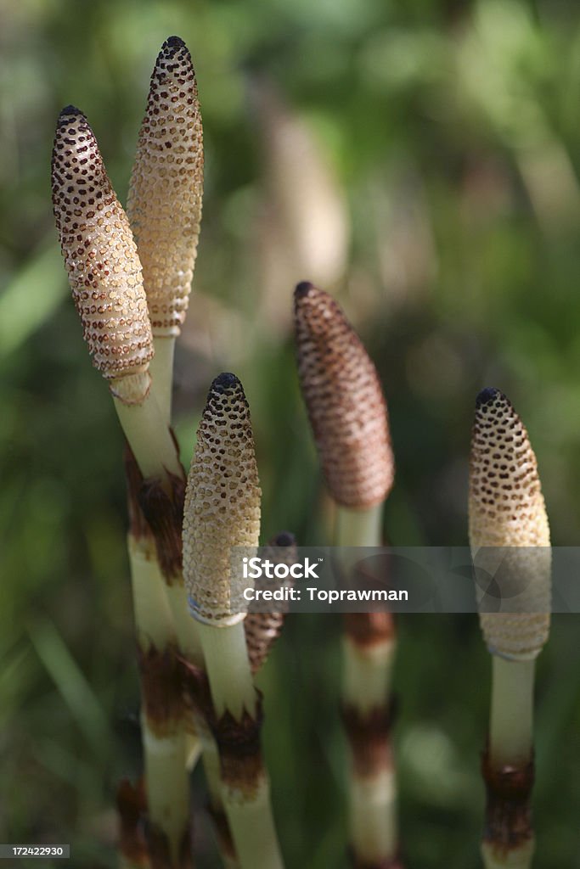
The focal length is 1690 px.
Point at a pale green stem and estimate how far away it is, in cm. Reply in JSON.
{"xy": [366, 698], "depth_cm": 39.8}
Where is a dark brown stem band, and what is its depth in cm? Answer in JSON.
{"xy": [507, 804], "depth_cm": 35.5}
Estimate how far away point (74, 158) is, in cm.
29.8
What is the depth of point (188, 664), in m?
0.34
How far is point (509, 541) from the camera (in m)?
0.32
